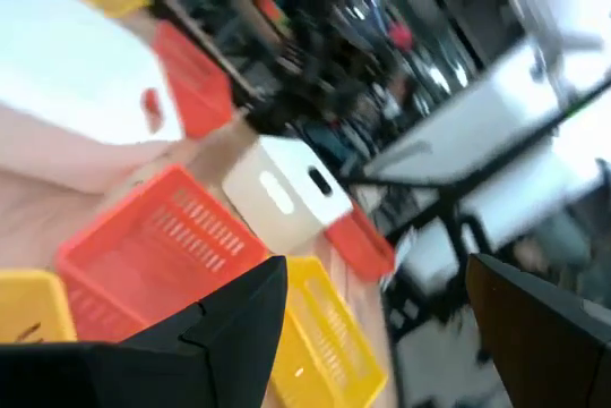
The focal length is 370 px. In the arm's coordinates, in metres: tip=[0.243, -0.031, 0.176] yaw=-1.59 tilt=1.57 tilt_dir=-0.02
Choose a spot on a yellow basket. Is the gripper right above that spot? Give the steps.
Yellow basket: pixel (306, 381)
Where the gripper would land: below the picture
Offset right in the picture ~ 0.121 m
Offset up in the picture ~ 0.136 m
Picture right, in the arm's axes = (cos(yaw), sin(yaw)) = (cos(-1.59), sin(-1.59)) = (-0.019, -1.000)
Picture up, in the arm's axes = (-sin(yaw), cos(yaw)) = (1.000, -0.019)
Move = offset right * picture right + offset up * picture up = 0.121 * (-0.019, -1.000) + 0.136 * (1.000, -0.019) = (0.134, -0.124) m
New position = tip + move = (0.243, -0.031) + (0.134, -0.124) = (0.377, -0.155) m
Distance to move = sqrt(0.134**2 + (-0.124)**2) = 0.183 m
Lined up (within 0.02 m)? 0.183 >= 0.02, so no
